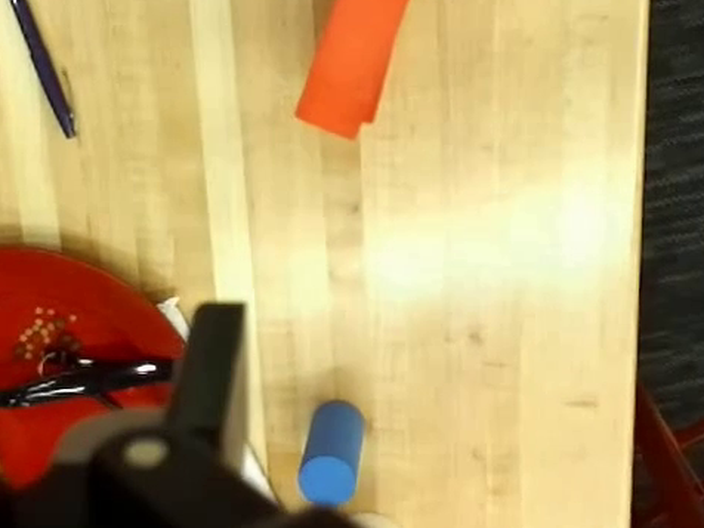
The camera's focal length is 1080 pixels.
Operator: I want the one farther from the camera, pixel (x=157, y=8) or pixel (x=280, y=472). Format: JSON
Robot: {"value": "pixel (x=280, y=472)"}
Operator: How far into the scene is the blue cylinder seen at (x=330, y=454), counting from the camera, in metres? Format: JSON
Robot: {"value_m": 0.713}
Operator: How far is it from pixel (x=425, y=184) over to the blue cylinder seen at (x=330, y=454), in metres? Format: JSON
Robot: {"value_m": 0.188}
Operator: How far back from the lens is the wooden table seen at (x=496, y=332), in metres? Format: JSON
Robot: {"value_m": 0.750}
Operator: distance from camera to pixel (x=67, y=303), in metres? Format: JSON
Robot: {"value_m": 0.750}
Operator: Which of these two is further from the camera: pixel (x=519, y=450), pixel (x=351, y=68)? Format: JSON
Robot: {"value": "pixel (x=519, y=450)"}
